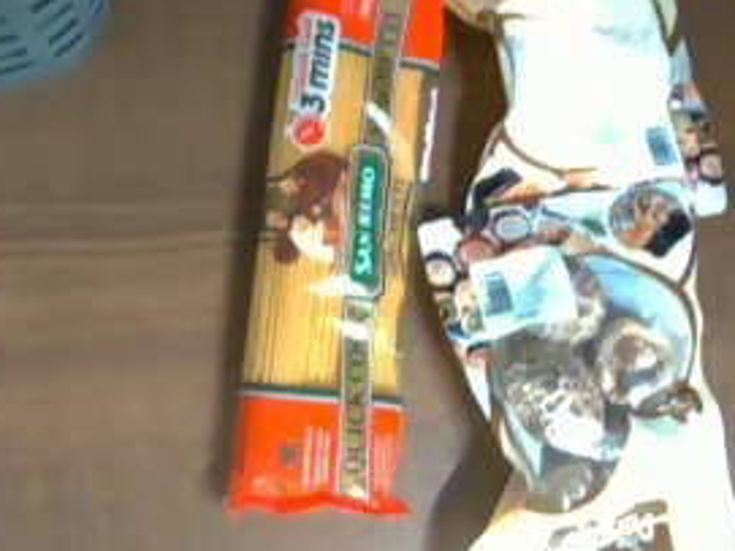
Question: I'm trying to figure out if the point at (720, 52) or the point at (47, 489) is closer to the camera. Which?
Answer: Going with the point at (47, 489).

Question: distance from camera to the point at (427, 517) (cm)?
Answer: Its depth is about 47.5 cm.

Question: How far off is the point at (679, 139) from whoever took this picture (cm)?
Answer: Roughly 49.8 cm from the viewpoint.

